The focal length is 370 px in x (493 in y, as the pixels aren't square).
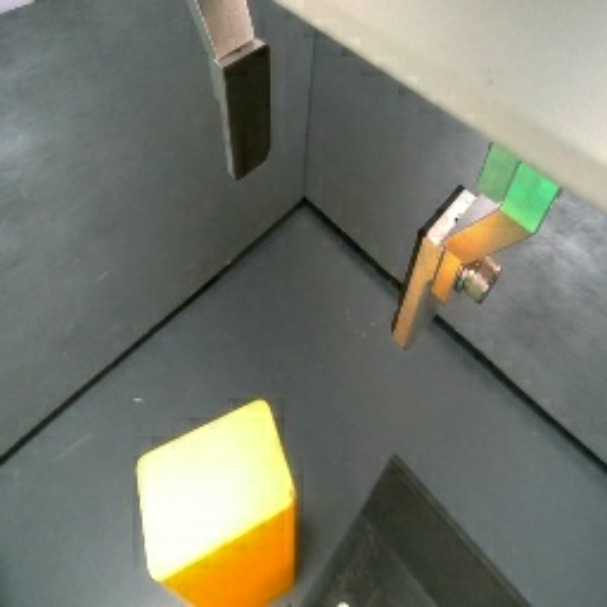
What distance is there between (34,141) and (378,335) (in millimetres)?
302

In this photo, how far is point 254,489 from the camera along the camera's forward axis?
127 millimetres

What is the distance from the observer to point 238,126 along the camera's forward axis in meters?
0.13

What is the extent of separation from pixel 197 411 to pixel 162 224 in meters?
0.13

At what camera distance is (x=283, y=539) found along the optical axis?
149 millimetres

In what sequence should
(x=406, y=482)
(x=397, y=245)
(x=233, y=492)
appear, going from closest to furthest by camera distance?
1. (x=233, y=492)
2. (x=406, y=482)
3. (x=397, y=245)

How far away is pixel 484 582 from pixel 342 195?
0.28 metres

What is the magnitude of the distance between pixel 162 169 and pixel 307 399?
19.8 cm

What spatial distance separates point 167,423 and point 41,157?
181 millimetres

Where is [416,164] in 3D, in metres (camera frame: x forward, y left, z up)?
(0.350, -0.113, 0.100)

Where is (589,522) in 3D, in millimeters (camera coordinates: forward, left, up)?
(265, -211, -117)

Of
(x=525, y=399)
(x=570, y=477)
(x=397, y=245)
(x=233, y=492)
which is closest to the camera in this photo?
(x=233, y=492)

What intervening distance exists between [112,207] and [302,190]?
19.7cm

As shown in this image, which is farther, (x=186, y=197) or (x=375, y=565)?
(x=186, y=197)

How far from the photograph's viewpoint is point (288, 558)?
0.18 meters

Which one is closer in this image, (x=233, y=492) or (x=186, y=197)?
(x=233, y=492)

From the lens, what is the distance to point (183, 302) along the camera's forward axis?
35.5 centimetres

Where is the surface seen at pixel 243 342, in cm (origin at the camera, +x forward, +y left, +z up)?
(33.5, 4.8, -2.5)

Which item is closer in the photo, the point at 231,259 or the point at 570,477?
the point at 570,477

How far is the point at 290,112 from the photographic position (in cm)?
39.9

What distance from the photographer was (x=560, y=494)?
27.4 cm

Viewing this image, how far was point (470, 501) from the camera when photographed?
0.891 ft

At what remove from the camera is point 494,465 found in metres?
0.28
